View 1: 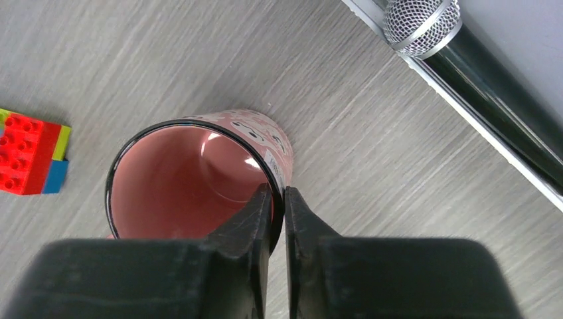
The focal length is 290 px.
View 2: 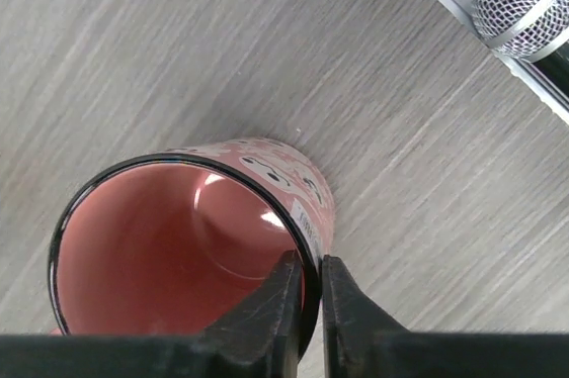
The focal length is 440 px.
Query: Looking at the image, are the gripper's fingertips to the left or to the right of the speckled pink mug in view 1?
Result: right
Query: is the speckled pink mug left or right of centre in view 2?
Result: left
